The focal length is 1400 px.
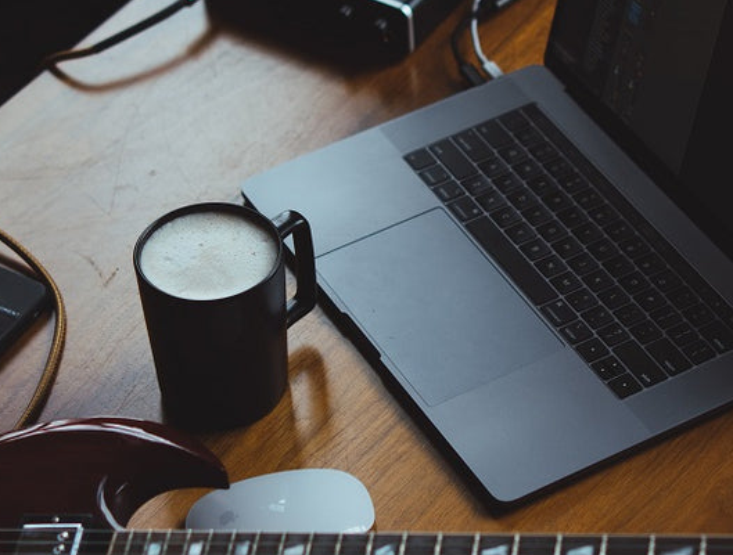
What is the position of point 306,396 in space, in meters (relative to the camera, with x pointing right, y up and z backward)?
(-0.04, -0.09, -1.04)

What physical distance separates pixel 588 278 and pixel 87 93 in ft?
1.64

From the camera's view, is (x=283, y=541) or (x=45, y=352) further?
(x=45, y=352)

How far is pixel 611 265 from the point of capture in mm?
1080

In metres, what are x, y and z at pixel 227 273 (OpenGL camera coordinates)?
(-0.09, 0.00, -0.95)

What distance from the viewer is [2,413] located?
103cm

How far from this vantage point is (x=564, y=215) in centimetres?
112

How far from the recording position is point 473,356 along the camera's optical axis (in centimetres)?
103

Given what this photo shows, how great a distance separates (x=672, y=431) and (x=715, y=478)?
0.15ft

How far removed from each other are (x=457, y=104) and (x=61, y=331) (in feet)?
1.30

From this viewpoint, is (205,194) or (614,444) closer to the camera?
(614,444)

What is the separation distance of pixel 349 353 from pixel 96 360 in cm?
19

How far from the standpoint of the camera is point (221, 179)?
3.94ft

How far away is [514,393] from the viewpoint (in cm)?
100

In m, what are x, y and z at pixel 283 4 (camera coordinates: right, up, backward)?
(-0.08, 0.26, -1.33)

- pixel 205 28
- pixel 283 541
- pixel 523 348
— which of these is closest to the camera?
pixel 283 541

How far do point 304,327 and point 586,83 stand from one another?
0.33 m

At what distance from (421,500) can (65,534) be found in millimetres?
241

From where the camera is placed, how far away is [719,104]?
3.41 ft

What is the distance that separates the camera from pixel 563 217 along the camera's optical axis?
3.67 feet

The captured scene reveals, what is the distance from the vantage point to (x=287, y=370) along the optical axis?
1.05m

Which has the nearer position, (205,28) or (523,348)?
(523,348)

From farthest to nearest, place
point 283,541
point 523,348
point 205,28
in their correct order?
1. point 205,28
2. point 523,348
3. point 283,541
